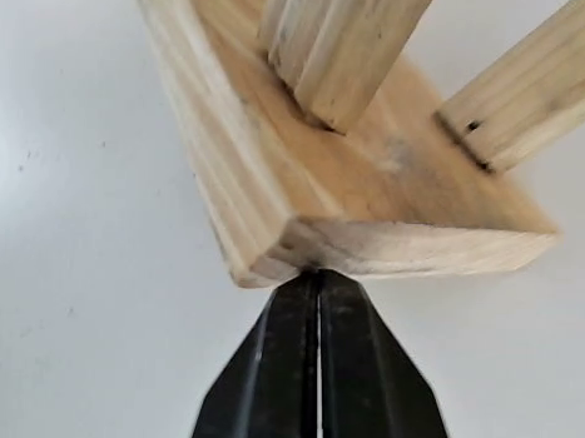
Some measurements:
Would you say point (431, 248) lies more than 10 inches from where the camera is? -> no
Would you say point (306, 179) lies more than 1 inch from where the camera is? -> yes
Would you say point (432, 257) lies more than 2 inches from where the camera is? -> yes
Would you say point (358, 128) lies more than 3 inches from where the camera is? -> yes
Would you say point (308, 18) lies more than 7 inches from where the camera is? -> no
